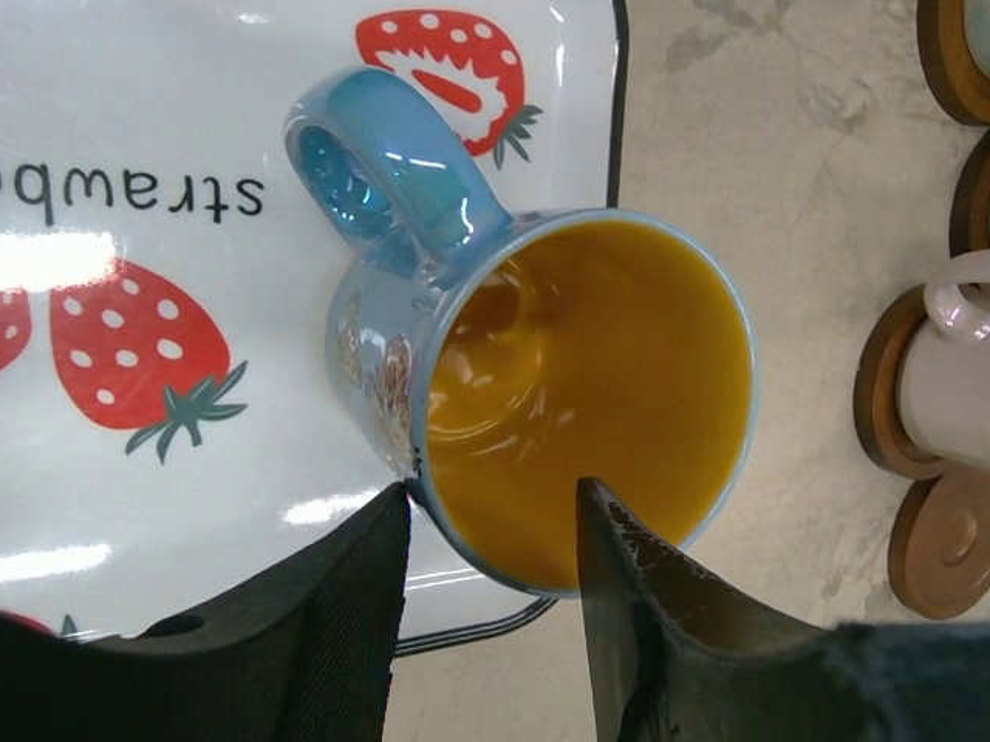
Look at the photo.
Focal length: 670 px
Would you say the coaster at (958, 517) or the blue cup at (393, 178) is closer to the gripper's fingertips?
the blue cup
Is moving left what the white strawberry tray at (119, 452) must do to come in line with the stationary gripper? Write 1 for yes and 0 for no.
0
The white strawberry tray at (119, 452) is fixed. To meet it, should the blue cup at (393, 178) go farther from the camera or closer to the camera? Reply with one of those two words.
farther
